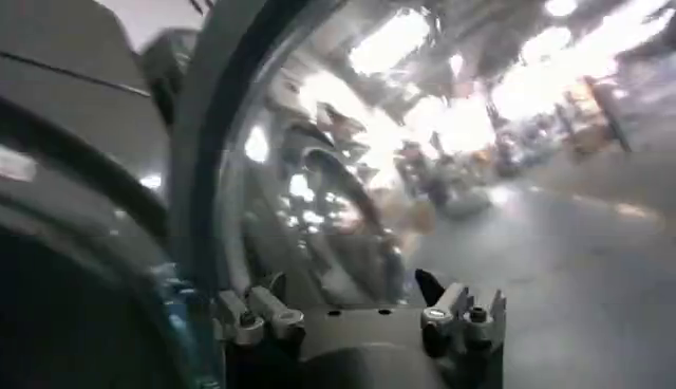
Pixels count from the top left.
- What's the distance to pixel (148, 201) from the camera position?
- 350 mm
- What's the distance to pixel (147, 216) from the camera position?
- 345 mm
